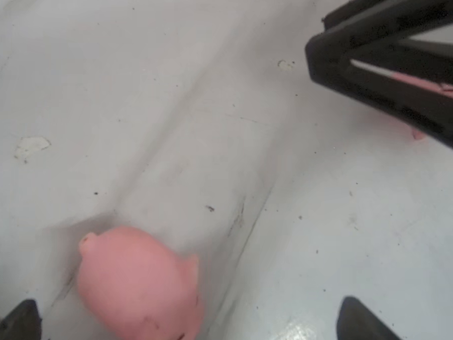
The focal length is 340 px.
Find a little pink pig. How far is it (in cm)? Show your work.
Location: (137, 282)
Edge pixels: (82, 299), (197, 286)
Apparent span = √((197 - 82)² + (299 - 286)²) = 116 px
Physical span ≈ 3.7 cm
Distance = focal length × physical span / apparent span = 340 × 3.7 / 116 = 10.8 cm
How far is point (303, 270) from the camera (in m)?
0.152
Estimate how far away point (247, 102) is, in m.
0.178
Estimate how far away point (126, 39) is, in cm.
17.0
